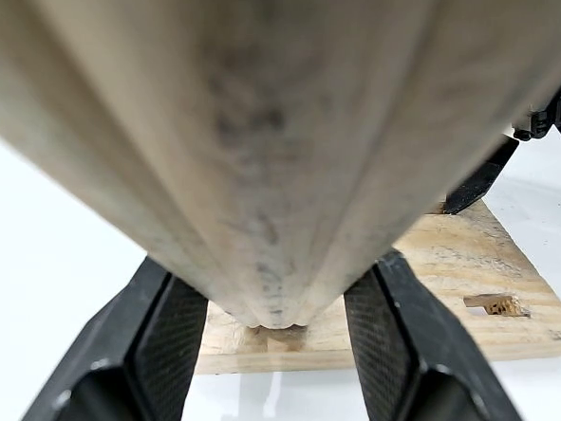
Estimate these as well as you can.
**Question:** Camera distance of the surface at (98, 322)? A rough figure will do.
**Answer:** ~0.06 m.

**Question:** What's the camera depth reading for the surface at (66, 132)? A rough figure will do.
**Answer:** ~0.05 m.

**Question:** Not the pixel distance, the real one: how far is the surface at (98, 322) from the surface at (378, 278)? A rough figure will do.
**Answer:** ~0.07 m.

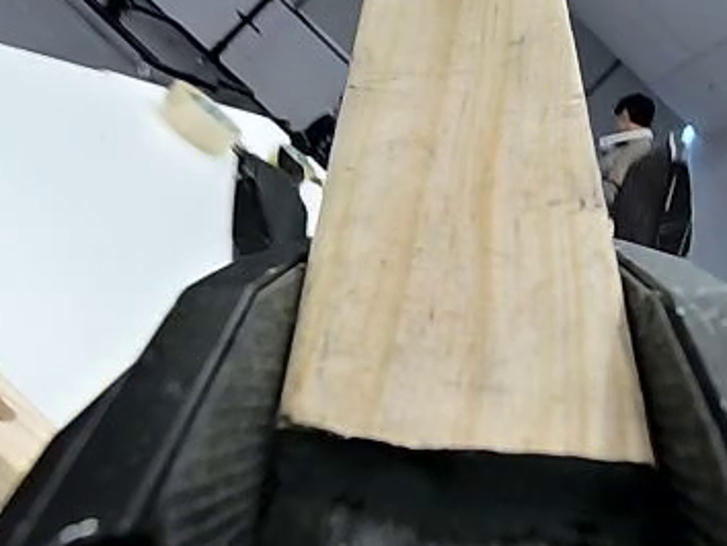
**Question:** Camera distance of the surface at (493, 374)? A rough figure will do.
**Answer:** ~0.07 m.

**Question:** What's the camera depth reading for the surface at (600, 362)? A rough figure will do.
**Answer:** ~0.07 m.

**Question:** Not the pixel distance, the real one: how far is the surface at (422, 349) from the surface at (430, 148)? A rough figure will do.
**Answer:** ~0.03 m.

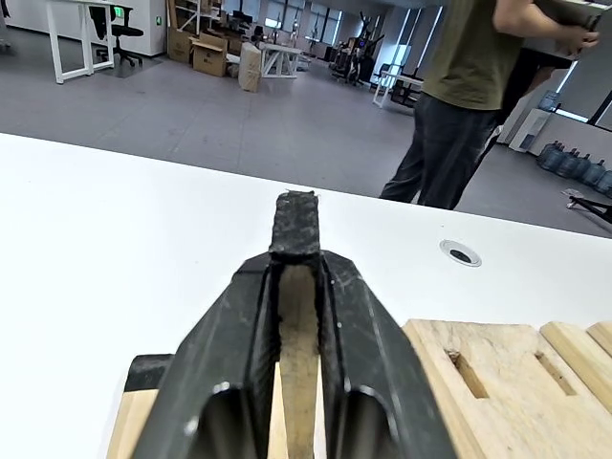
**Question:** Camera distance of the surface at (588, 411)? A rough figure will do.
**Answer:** ~0.21 m.

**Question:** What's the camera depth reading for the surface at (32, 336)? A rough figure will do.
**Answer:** ~0.19 m.

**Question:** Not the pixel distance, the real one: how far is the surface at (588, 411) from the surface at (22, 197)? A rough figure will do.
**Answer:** ~0.53 m.

